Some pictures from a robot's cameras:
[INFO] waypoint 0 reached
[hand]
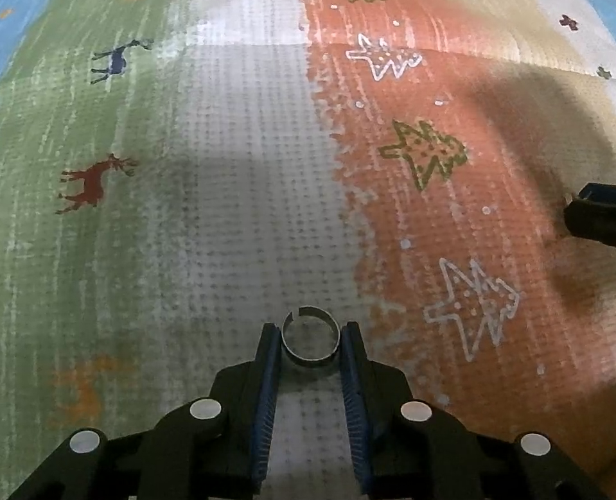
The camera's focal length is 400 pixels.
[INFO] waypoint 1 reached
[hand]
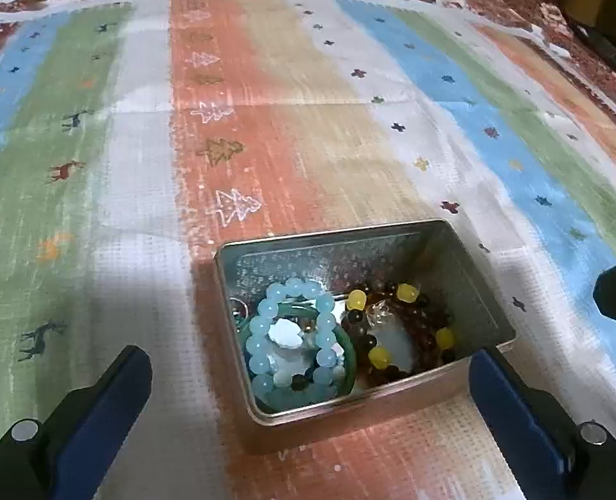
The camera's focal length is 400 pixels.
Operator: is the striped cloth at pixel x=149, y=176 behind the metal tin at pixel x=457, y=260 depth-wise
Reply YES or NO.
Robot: YES
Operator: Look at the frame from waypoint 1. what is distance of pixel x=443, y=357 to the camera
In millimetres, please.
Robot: 235 millimetres
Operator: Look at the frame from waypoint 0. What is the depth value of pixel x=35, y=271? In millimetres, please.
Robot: 126 millimetres
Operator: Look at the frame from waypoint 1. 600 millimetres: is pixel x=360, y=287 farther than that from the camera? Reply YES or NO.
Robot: NO
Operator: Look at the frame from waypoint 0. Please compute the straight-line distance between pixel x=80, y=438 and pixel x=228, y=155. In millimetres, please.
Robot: 120 millimetres
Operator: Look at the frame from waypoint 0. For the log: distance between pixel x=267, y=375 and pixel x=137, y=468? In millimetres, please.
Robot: 40 millimetres
